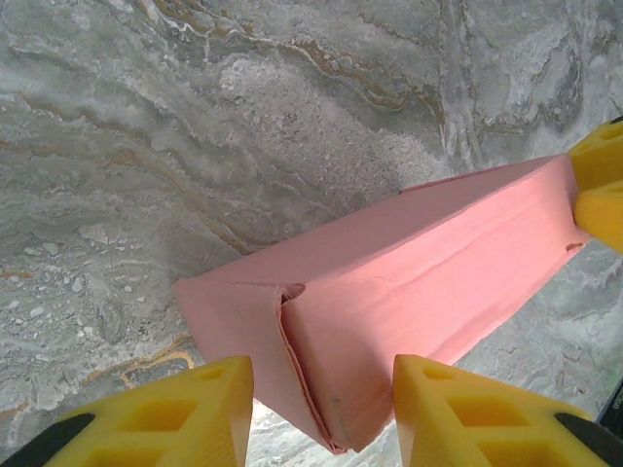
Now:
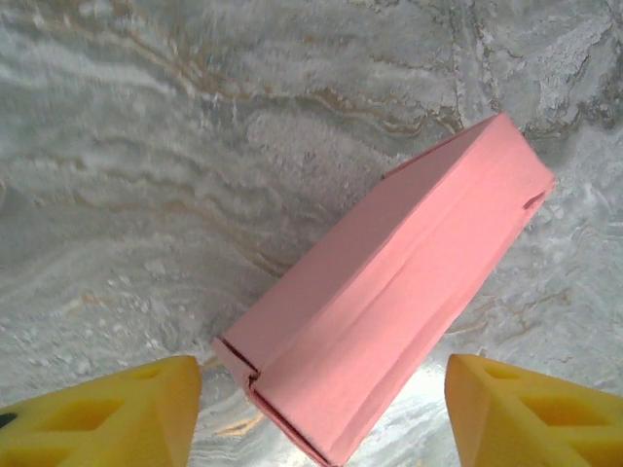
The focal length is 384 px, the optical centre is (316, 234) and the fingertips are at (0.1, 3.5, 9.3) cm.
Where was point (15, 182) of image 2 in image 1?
out of view
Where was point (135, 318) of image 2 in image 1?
[63, 299]
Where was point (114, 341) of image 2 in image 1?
[30, 328]
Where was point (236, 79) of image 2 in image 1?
[210, 10]
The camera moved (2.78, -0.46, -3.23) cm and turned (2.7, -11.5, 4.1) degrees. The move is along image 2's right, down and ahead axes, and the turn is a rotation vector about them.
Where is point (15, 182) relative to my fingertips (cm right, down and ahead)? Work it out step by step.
Match in image 1: out of view, so can't triangulate
Depth ≈ 18.2 cm
Right of the camera ≈ -14.5 cm
Down from the camera ≈ -2.5 cm
From the fingertips = (right, down, depth) - fingertips = (-14.5, -2.5, 18.2) - (0.1, 3.5, 9.3) = (-14.6, -6.0, 8.9) cm
Would the fingertips close on that exact spot? no
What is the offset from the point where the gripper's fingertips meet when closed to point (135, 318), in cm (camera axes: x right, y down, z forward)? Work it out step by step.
Match in image 1: (63, 299)
Lens distortion: small
With the camera's turn undone = (63, 299) rotated by (-2.7, 11.5, -4.1) degrees = (165, 324)
Parallax in x = 165 - 135 = 30 px
Pixels from centre = 165 - 316 = -151 px
Depth = (focal length * move right - pixels from centre * move ahead) / parallax = (384 * 2.78 - (-151) * (-3.23)) / 30 = (1067.52 - 487.73) / 30 = 579.79 / 30 = 19.3 cm
Right of the camera = (x - centre x) * depth / focal length = (135 - 316) * 19.3 / 384 = -9.1 cm
Down from the camera = (y - centre y) * depth / focal length = (318 - 234) * 19.3 / 384 = 4.2 cm
From the fingertips = (right, down, depth) - fingertips = (-9.1, 4.2, 19.3) - (0.1, 3.5, 9.3) = (-9.2, 0.7, 10.0) cm
Would the fingertips close on that exact spot? no
